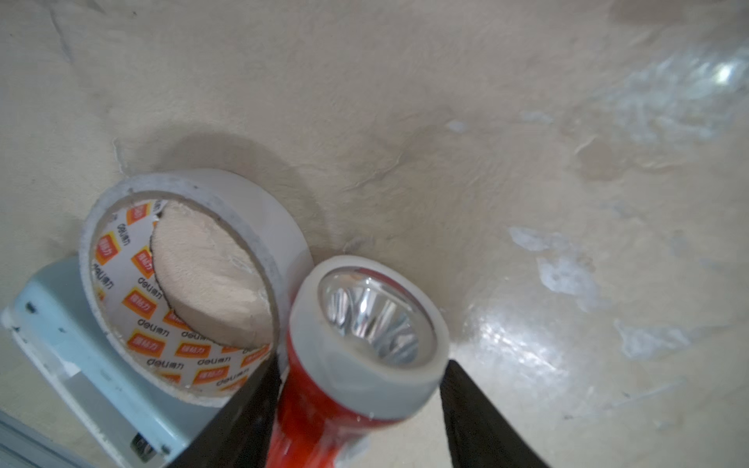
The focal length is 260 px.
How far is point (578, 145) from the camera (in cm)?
8.0
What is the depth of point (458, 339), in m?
0.103
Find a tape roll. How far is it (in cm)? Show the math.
Position in the image: (199, 369)
Edges: (107, 338), (286, 211)
Apparent size = √((286 - 107)² + (338 - 211)²) = 219 px
Real size ≈ 9.3 cm
Depth = focal length · real size / apparent size = 260 · 9.3 / 219 = 11.0 cm
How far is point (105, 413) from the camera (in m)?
0.120
